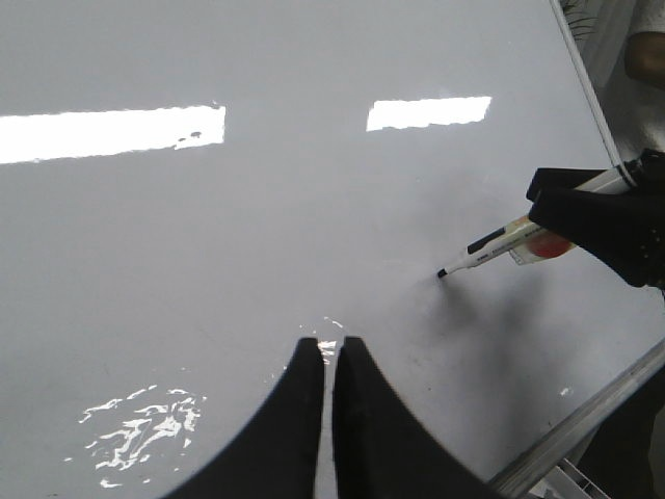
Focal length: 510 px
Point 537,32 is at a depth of 55.6 cm.
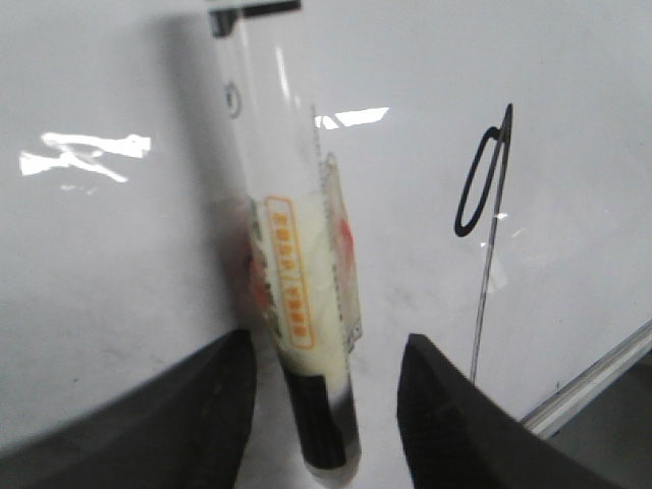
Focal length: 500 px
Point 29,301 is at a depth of 9.1 cm.
